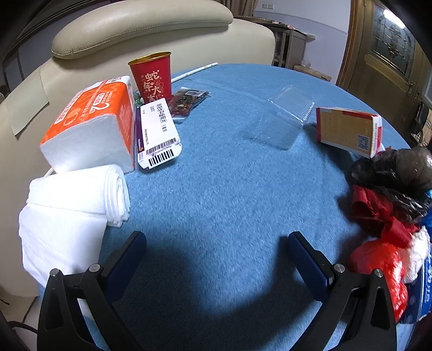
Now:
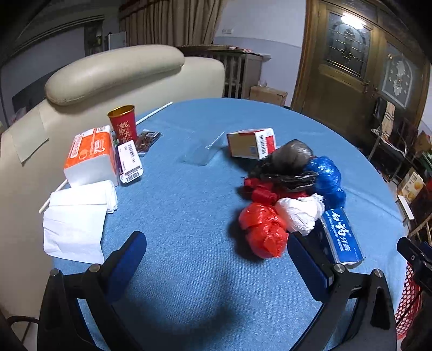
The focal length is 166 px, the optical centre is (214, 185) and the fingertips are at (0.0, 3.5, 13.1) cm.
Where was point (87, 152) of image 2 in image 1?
[78, 112]
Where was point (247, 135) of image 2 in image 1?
[358, 117]
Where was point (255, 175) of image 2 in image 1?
[360, 181]
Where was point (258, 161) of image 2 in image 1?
[361, 159]
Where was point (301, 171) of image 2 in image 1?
[424, 195]
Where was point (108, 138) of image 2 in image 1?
[123, 90]
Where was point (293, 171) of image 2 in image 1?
[415, 193]
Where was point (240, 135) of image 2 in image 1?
[344, 114]
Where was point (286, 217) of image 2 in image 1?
[406, 264]
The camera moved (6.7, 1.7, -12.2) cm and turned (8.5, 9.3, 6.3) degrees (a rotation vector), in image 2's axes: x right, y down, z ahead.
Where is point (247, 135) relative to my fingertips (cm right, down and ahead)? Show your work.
Same point in image 1: (358, 117)
Lens distortion: too large to triangulate
Depth by eye ≈ 26.8 cm
Right of the camera ≈ 5.5 cm
Down from the camera ≈ -8.4 cm
Offset = (right, down, depth) - fingertips = (5.5, -8.4, 26.8) - (0.0, 3.5, 13.1) = (5.5, -11.9, 13.7) cm
Between the fingers? no
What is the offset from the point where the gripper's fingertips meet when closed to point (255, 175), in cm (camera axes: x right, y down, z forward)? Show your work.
Same point in image 1: (360, 181)
Lens distortion: too large to triangulate
Depth by eye ≈ 25.7 cm
Right of the camera ≈ 6.5 cm
Down from the camera ≈ -1.6 cm
Offset = (right, down, depth) - fingertips = (6.5, -1.6, 25.7) - (0.0, 3.5, 13.1) = (6.5, -5.1, 12.6) cm
Between the fingers? no
